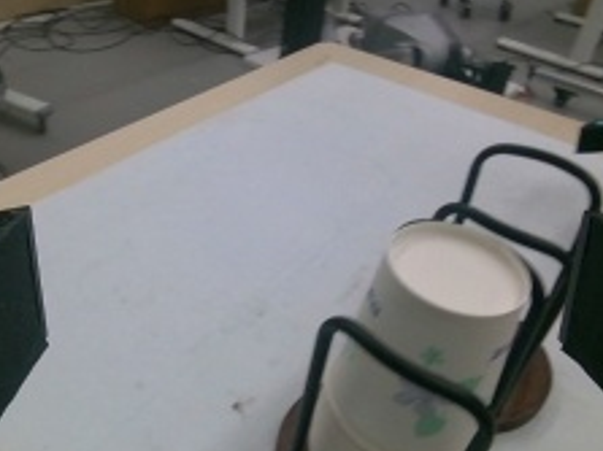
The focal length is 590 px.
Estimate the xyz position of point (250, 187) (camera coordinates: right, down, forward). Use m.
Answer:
(-0.046, -0.032, 0.504)

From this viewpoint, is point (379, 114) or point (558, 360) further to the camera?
point (379, 114)

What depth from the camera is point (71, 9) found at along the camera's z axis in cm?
256.2

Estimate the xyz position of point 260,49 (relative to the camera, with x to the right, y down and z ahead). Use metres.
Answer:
(-0.167, -0.695, 2.320)

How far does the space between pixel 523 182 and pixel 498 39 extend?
2435 millimetres

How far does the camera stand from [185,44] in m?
2.44

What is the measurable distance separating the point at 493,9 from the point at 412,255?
11.060 ft

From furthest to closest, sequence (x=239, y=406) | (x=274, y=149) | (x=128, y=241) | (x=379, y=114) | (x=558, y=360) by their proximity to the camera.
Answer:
(x=379, y=114) → (x=274, y=149) → (x=128, y=241) → (x=558, y=360) → (x=239, y=406)

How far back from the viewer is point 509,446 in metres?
0.33

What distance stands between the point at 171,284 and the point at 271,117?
0.28 m

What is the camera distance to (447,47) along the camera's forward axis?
2.06 m

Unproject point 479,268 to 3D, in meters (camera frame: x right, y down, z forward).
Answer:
(0.068, 0.017, 0.235)

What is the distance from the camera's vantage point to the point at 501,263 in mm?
240

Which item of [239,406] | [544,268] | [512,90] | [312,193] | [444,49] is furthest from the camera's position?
[512,90]

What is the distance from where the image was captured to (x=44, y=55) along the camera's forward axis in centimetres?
219.7

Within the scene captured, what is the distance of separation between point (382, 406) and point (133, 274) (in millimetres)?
223

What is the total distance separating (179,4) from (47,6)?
571 mm

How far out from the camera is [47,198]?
1.491 ft

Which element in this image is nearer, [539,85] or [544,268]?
[544,268]

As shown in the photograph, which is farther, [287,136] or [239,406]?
[287,136]

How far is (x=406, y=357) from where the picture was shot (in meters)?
0.22

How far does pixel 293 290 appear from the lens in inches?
16.12

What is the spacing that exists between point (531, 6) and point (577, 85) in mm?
1157
